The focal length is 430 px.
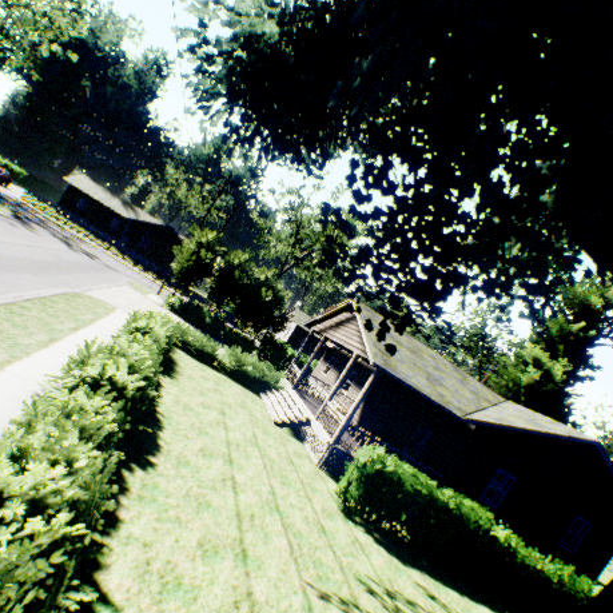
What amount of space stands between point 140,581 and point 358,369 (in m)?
24.4

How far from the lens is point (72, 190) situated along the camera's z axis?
200 ft

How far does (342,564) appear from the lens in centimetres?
952

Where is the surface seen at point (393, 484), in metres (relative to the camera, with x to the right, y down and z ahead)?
(2.88, 5.95, 13.92)

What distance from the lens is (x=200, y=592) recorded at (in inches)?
237

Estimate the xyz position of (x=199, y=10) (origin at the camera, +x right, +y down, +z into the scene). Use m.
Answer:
(-1.46, -4.00, 6.08)

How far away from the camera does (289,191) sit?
163ft

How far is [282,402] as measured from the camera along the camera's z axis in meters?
20.5

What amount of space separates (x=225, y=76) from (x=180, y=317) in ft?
91.9

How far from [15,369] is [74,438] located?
4.46m

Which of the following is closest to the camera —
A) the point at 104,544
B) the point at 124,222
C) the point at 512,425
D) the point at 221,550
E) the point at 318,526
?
the point at 104,544

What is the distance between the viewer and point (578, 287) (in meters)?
32.1

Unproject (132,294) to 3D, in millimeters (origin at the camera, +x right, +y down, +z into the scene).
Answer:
(-11896, -744, 28991)

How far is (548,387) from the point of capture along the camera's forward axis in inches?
1194

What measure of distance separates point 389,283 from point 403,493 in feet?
28.7

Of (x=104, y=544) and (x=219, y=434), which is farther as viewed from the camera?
(x=219, y=434)

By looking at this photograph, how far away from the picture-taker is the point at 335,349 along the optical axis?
34886 millimetres

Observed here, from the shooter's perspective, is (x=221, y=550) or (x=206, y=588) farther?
(x=221, y=550)

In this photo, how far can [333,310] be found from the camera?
2263 cm

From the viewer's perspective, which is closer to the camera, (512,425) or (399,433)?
(512,425)

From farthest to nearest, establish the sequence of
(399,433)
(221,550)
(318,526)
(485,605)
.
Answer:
(399,433), (485,605), (318,526), (221,550)

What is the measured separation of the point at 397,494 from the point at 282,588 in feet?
21.3

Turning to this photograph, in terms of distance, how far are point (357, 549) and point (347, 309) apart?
7.09 m
